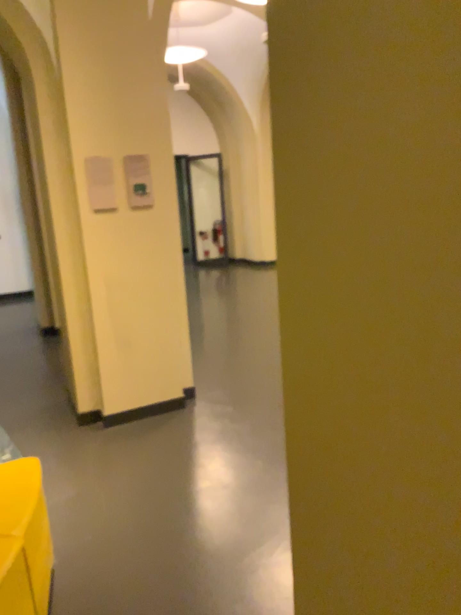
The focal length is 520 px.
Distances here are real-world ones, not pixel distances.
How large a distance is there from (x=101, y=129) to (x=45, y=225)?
714 mm

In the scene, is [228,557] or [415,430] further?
[228,557]

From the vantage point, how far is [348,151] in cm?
53

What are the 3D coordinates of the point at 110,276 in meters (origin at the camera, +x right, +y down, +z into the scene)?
(-0.75, -0.15, 3.26)

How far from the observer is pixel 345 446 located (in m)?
0.61

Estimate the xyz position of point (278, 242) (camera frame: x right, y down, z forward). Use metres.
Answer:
(0.06, -0.08, 0.68)

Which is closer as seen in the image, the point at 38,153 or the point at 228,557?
the point at 228,557

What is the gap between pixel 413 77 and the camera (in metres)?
0.44

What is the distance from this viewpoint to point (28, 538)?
171 centimetres

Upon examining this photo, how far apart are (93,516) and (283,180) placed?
224cm

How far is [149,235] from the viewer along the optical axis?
3.32 meters

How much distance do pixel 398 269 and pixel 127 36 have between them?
3.08 meters

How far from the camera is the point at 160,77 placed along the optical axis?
3113mm

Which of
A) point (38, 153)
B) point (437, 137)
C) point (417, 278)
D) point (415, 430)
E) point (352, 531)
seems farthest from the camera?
point (38, 153)

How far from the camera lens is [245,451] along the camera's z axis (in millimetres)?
2932

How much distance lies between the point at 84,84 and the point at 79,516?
2.34 metres

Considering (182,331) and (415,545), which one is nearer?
(415,545)

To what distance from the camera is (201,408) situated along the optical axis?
3584 millimetres

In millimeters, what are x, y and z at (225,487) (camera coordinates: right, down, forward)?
(-19, 931, 2586)

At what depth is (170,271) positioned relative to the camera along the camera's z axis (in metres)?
3.49

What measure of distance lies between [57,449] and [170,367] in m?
0.88

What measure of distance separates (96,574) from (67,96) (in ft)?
8.21

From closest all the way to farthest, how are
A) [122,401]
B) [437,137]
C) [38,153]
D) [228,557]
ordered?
[437,137] < [228,557] < [38,153] < [122,401]
